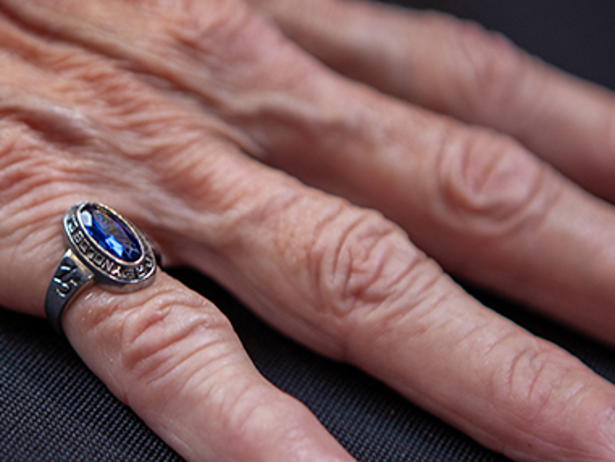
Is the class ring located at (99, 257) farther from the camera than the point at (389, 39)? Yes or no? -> no
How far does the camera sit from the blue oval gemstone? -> 14.3 centimeters
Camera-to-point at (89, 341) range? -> 14.1 centimeters
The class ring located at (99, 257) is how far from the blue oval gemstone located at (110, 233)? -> 0.4 centimeters
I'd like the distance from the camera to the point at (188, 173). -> 15.6 centimeters
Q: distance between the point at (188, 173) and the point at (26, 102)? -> 2.7 centimeters
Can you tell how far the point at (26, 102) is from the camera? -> 15.5 centimeters
